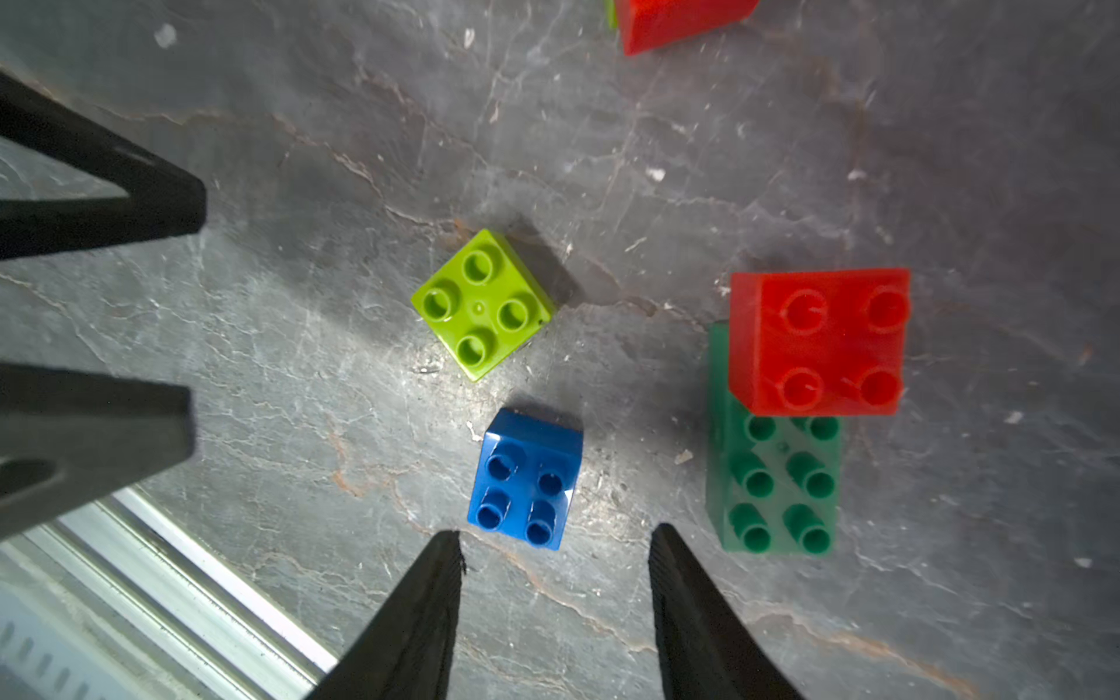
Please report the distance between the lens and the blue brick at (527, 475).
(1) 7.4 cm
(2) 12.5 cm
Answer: 2
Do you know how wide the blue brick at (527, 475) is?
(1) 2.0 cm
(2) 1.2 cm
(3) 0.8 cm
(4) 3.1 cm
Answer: 4
